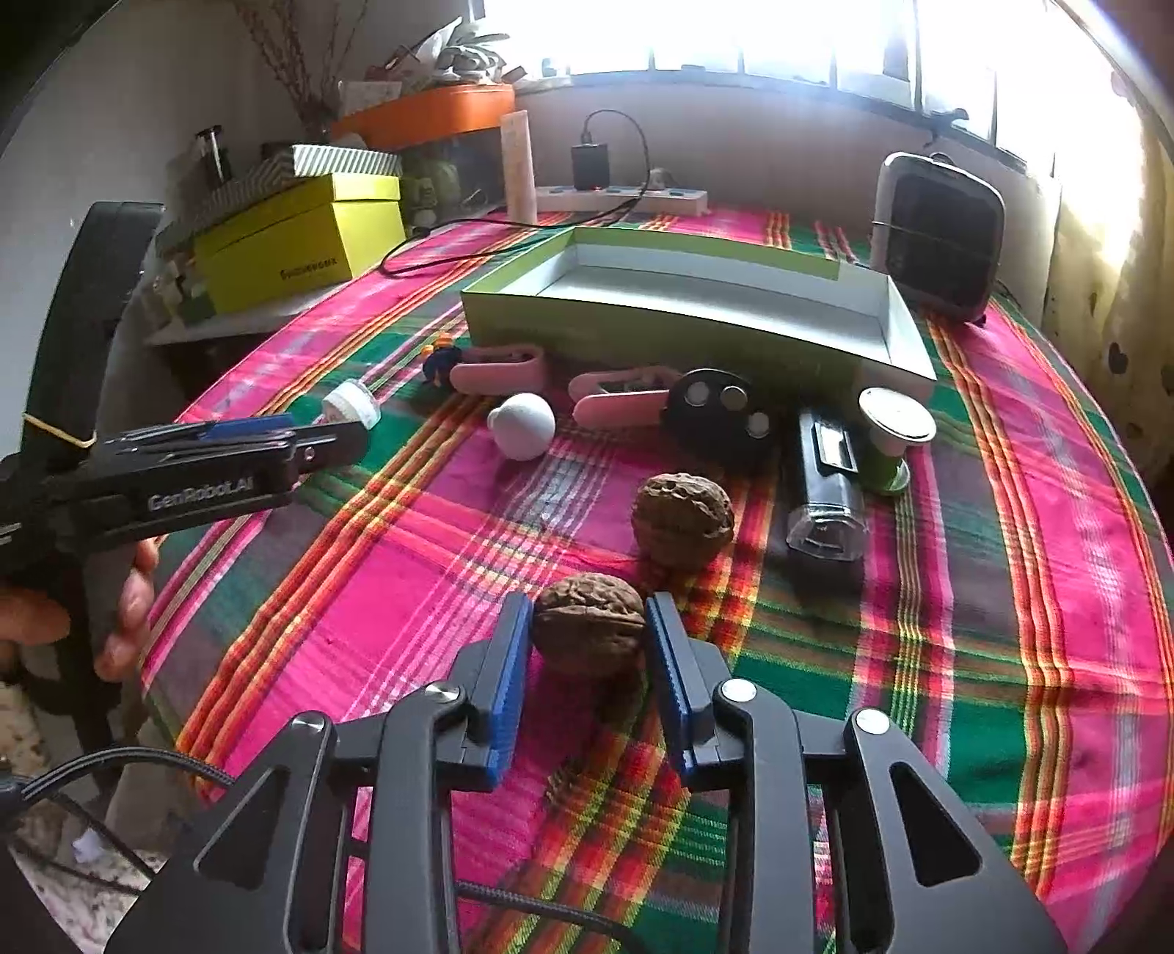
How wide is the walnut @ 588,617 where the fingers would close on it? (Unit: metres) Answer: 0.027
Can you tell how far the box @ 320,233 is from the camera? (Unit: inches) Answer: 14.5
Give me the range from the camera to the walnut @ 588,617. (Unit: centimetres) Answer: 10.6
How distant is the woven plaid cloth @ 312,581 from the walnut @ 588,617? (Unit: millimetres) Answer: 110
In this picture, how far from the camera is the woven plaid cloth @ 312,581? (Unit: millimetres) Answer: 145
